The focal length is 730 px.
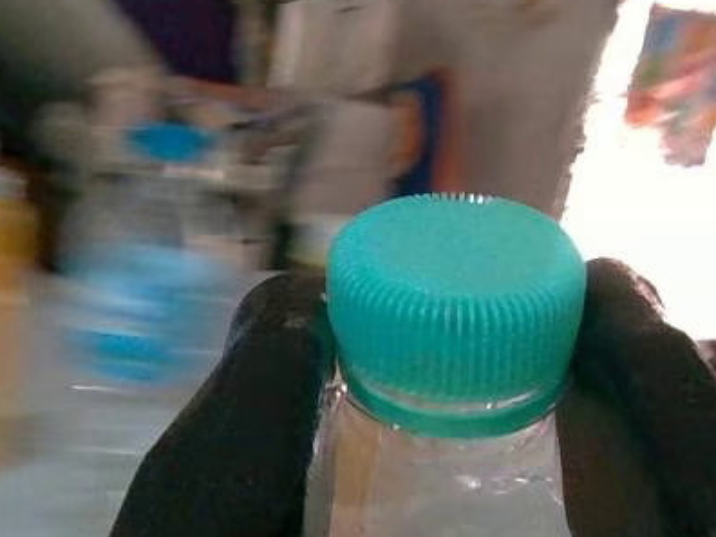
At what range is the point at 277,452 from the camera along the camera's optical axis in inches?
2.45

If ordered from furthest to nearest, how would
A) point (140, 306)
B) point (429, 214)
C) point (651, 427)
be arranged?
point (140, 306), point (429, 214), point (651, 427)

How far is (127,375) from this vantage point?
0.342m

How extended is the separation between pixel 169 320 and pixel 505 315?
0.287 m

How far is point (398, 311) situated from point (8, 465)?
0.416m

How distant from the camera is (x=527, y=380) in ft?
0.256

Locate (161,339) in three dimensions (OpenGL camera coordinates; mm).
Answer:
(-92, -33, -342)

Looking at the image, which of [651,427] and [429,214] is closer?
[651,427]

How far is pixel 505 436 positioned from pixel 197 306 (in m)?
0.288

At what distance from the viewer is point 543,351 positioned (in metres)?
0.078

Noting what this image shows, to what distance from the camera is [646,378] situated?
0.224 feet

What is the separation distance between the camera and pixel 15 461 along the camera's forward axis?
0.426 meters

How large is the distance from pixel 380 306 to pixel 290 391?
1.4cm

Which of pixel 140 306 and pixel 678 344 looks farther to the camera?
pixel 140 306

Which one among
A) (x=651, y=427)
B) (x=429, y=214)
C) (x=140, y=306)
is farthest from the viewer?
(x=140, y=306)

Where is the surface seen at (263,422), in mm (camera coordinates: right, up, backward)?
(-8, -14, -65)

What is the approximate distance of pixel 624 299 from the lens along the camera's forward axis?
0.266 ft

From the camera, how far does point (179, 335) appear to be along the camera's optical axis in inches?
13.76

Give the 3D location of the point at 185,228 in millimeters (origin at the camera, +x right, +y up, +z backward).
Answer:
(-81, 19, -341)

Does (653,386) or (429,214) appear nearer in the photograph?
(653,386)

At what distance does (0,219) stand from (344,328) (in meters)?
0.354

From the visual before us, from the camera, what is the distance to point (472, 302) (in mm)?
74
